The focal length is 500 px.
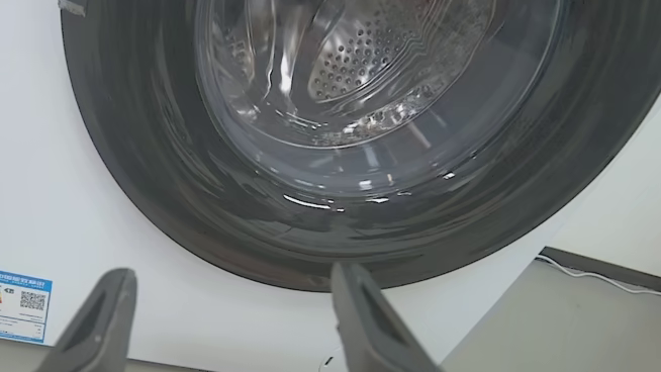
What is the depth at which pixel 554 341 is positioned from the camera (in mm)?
1169

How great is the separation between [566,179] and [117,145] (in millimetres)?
433

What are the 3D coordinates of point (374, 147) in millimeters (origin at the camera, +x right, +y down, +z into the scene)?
(44, -40, 548)

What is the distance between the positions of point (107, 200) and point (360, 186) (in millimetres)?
262

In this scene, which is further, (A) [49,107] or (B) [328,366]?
(B) [328,366]

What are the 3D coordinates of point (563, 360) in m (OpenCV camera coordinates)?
(0.496, 0.376, 1.119)

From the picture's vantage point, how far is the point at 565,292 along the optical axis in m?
1.420

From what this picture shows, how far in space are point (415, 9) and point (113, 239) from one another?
0.370 metres

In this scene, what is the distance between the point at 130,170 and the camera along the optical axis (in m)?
0.431

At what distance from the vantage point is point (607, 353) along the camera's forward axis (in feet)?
4.036

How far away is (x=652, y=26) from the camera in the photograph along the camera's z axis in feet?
1.515

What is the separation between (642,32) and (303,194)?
1.036 feet

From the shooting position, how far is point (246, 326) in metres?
0.607

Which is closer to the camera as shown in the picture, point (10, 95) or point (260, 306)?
point (10, 95)

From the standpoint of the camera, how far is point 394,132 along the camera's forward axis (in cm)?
54.9

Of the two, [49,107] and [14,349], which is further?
[14,349]

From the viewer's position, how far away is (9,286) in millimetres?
500

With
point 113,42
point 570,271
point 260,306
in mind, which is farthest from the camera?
point 570,271

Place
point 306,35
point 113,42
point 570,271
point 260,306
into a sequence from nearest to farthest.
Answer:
point 113,42
point 306,35
point 260,306
point 570,271

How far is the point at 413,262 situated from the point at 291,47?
0.260 metres

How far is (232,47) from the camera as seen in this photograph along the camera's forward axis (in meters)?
0.454

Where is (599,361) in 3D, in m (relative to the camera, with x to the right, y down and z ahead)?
(0.601, 0.396, 1.181)

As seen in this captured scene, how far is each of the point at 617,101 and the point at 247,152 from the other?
33.9 cm
